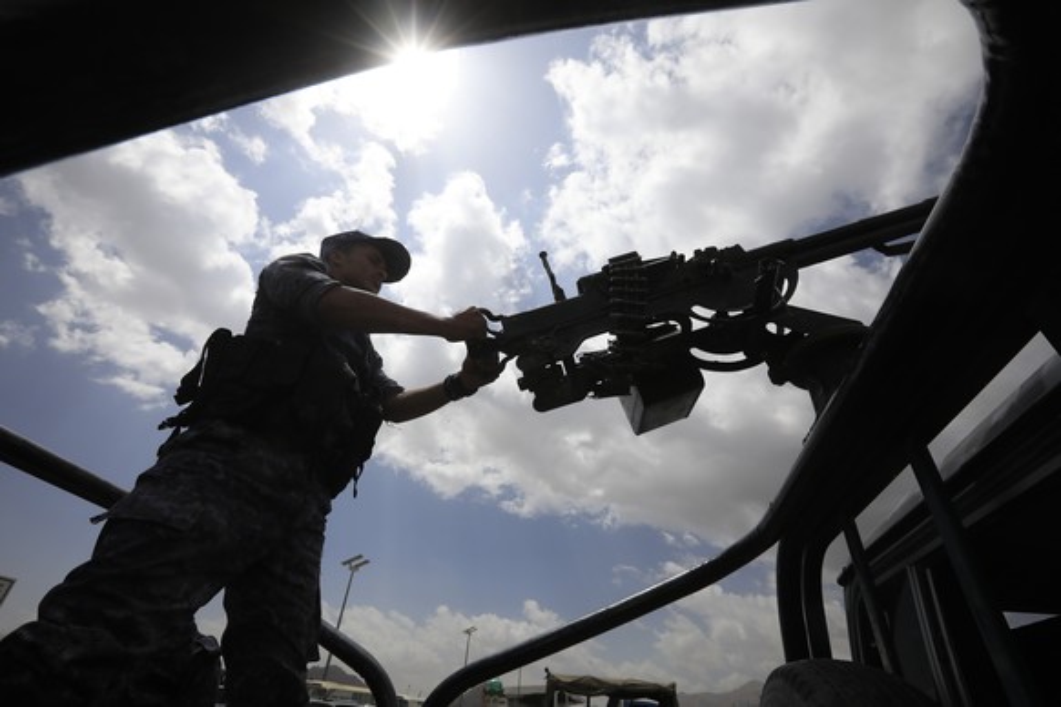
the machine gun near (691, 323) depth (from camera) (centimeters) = 199.0
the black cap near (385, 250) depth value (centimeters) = 195.6
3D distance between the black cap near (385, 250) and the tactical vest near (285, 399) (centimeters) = 63.3
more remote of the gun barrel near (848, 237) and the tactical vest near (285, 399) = gun barrel
